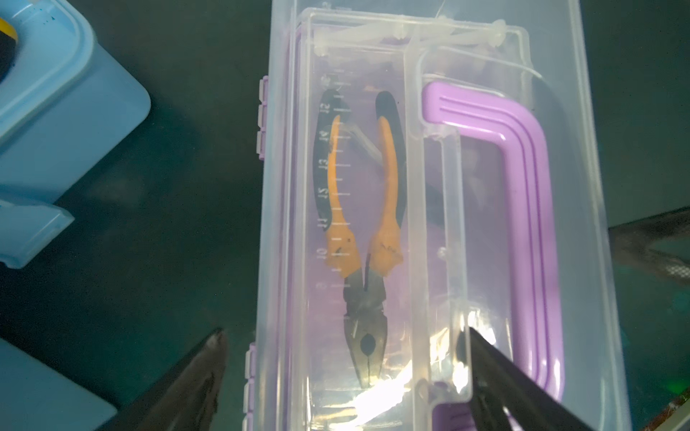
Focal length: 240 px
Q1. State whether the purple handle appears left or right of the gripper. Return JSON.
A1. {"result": "right"}

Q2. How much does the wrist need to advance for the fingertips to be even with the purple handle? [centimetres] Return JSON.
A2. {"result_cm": 5.5}

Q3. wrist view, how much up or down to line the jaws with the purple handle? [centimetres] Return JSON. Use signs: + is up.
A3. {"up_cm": 7.4}

